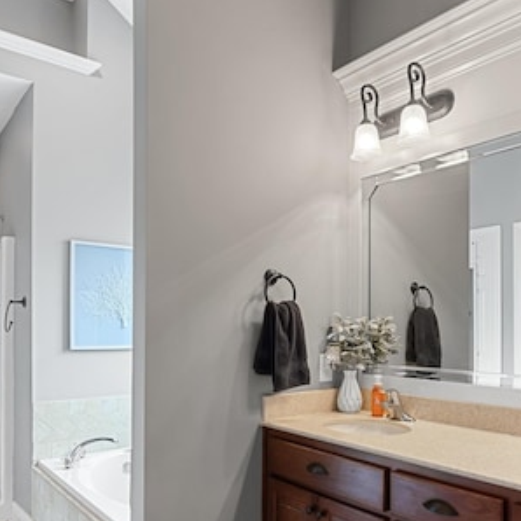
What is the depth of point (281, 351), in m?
2.115
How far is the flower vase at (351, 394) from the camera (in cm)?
240.6
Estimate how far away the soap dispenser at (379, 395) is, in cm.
233.4
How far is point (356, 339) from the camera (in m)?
2.359
